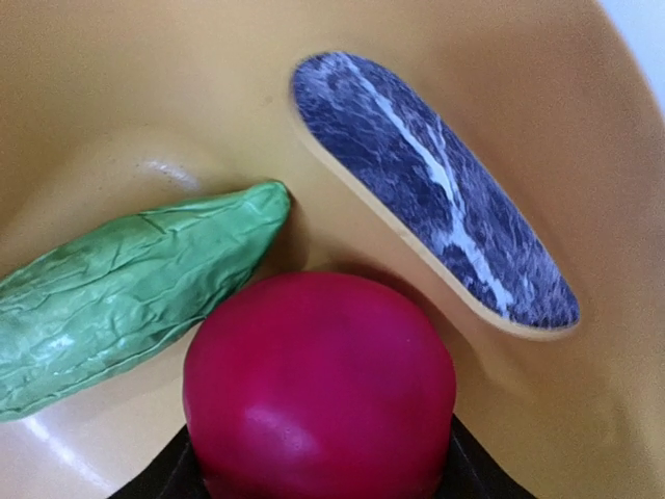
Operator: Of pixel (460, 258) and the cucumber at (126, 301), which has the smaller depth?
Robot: the cucumber at (126, 301)
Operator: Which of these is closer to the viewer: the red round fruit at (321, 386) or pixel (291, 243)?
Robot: the red round fruit at (321, 386)
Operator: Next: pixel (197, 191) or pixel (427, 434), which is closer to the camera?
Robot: pixel (427, 434)
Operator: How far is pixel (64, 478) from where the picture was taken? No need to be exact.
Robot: around 10 cm
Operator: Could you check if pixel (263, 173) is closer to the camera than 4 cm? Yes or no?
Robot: no
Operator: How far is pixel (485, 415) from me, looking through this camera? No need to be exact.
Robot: around 10 cm
